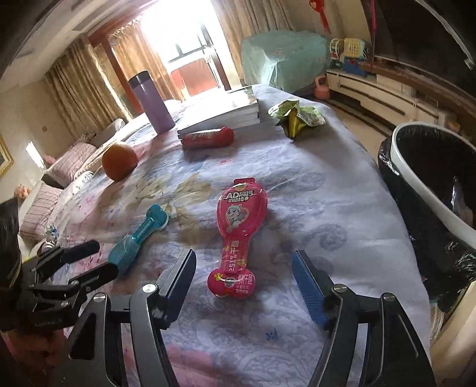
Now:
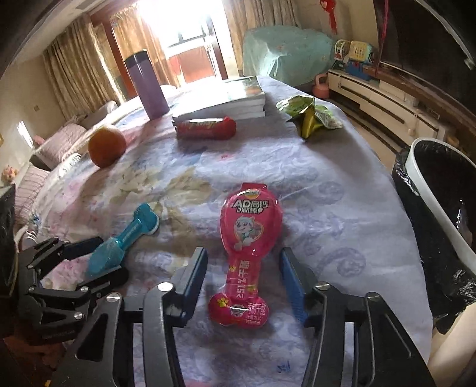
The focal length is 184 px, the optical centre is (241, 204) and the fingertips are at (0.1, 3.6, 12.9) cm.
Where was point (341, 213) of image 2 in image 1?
[322, 197]
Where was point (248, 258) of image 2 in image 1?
[238, 238]
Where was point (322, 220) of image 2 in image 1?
[304, 204]
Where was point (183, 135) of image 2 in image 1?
[187, 147]
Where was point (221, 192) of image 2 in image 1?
[219, 190]
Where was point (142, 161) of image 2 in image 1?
[153, 172]
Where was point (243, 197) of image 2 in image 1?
[233, 190]
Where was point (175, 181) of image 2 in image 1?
[182, 186]
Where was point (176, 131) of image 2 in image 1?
[182, 143]
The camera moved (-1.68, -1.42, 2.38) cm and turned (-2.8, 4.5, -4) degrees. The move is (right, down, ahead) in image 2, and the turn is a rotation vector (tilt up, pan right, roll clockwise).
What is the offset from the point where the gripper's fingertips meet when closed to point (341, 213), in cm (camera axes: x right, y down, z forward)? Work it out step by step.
Match in image 1: (322, 197)
Lens distortion: too large to triangulate
Depth by eye ≈ 11.6 cm
Right of the camera ≈ 7.0 cm
Down from the camera ≈ 0.6 cm
Offset = (right, down, depth) - fingertips = (7.0, 0.6, 11.6) - (0.1, 3.6, 12.9) = (6.9, -3.0, -1.3) cm
Between the fingers? no
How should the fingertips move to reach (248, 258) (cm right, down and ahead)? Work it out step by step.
Match in image 1: (238, 238)
Lens distortion: small
Without the rotation = (238, 238) rotated by (2.8, -4.5, 4) degrees = (222, 228)
Disparity in y = 228 - 258 = -30 px
Pixels from centre = 228 - 204 = 24 px
Depth = (focal length × move down - pixels from centre × move ahead) / disparity = (184 × (-1.42) - 24 × 2.38) / (-30) = (-261.28 - 57.12) / (-30) = -318.4 / (-30) = 10.6 cm
Right of the camera = (x - centre x) × depth / focal length = (248 - 241) × 10.6 / 184 = 0.4 cm
Down from the camera = (y - centre y) × depth / focal length = (258 - 204) × 10.6 / 184 = 3.1 cm
Offset = (right, down, depth) - fingertips = (0.4, 3.1, 10.6) - (0.1, 3.6, 12.9) = (0.3, -0.5, -2.3) cm
Between the fingers? maybe
